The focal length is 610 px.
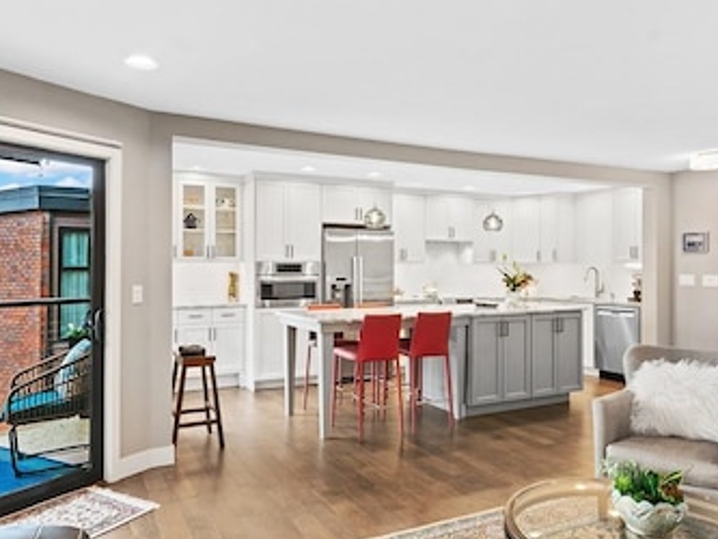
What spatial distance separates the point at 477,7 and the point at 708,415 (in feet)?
7.87

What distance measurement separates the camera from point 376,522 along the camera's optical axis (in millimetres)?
3264

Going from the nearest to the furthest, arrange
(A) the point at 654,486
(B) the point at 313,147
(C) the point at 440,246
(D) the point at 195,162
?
(A) the point at 654,486 → (B) the point at 313,147 → (D) the point at 195,162 → (C) the point at 440,246

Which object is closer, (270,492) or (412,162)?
(270,492)

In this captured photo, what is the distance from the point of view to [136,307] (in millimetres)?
4005

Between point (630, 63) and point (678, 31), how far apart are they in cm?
45

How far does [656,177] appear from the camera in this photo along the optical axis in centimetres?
685

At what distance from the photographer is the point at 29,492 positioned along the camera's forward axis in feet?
11.4

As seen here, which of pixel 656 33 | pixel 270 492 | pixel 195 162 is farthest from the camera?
pixel 195 162

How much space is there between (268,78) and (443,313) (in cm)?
250

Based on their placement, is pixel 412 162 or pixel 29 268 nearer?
pixel 29 268

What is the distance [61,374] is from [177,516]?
1.28 metres

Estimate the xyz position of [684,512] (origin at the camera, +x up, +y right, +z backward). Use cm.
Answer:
(-88, 119, -229)

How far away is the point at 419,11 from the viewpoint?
248 cm

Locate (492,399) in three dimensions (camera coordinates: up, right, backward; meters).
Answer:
(-1.16, 1.20, -5.56)

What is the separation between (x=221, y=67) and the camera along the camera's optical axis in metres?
3.18

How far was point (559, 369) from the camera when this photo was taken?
5.92 meters

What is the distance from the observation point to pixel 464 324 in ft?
17.9

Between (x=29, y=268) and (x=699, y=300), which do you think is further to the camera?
(x=699, y=300)

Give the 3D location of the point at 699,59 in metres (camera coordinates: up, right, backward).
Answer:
(1.07, 1.72, -3.06)

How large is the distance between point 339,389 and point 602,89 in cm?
403

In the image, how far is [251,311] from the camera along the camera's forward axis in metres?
6.79

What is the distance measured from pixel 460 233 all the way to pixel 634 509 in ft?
21.7
